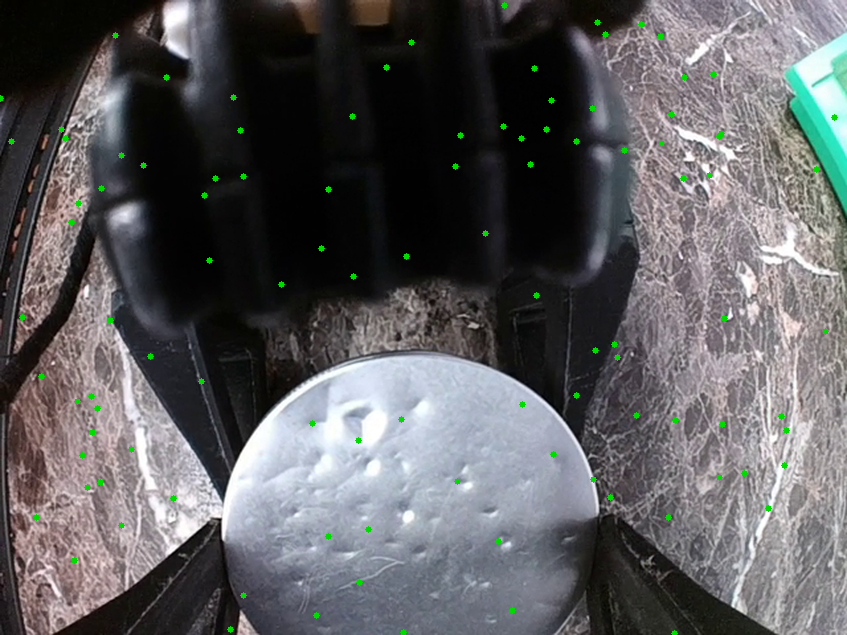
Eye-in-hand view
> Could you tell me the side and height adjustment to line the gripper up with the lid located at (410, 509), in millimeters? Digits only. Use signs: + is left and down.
0, -17
